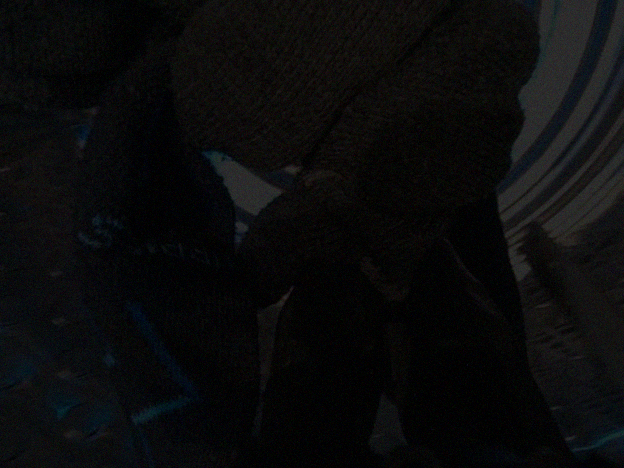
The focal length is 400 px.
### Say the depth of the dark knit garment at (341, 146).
about 5.8 cm

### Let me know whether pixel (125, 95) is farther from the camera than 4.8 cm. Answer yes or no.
yes

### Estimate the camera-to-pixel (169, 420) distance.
about 6.9 cm

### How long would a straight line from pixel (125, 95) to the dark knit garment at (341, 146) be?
about 3.4 cm

